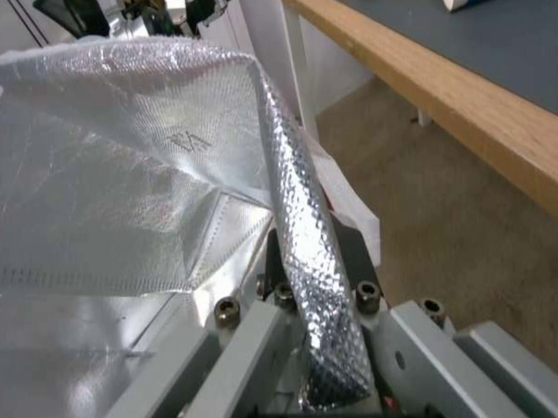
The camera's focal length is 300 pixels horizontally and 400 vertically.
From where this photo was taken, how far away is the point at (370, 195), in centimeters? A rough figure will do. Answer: About 121 centimeters
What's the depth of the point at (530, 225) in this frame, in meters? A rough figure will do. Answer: About 0.91 meters
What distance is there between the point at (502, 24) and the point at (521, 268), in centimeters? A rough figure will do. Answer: About 80 centimeters
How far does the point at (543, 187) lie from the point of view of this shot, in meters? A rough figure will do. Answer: About 0.18 meters
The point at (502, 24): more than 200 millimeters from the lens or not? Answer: Yes
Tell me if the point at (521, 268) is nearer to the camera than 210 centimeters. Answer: Yes
